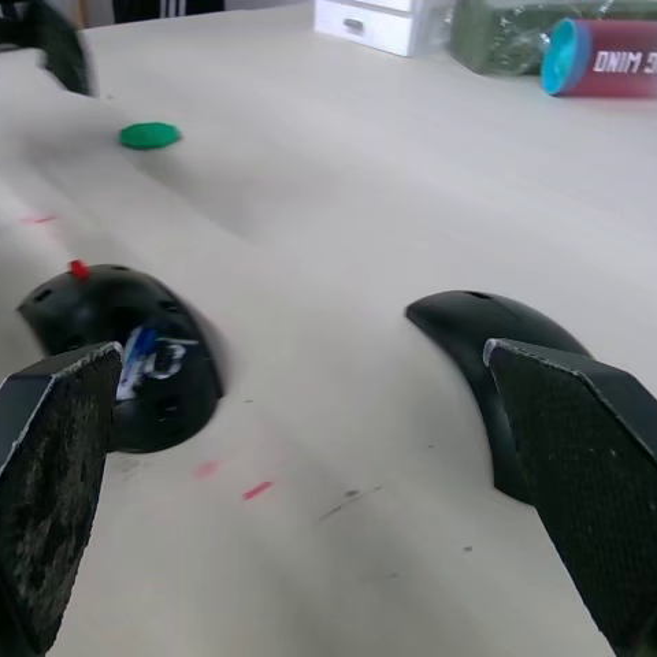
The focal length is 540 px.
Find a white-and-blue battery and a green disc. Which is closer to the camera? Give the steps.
White-and-blue battery: at (136, 357), depth ≈ 20.0 cm
Green disc: at (148, 134), depth ≈ 43.6 cm
Comparison: 20.0 < 43.6
Closer to the camera: white-and-blue battery
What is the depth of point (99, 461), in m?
0.090
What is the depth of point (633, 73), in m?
0.514
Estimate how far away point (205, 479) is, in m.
0.187
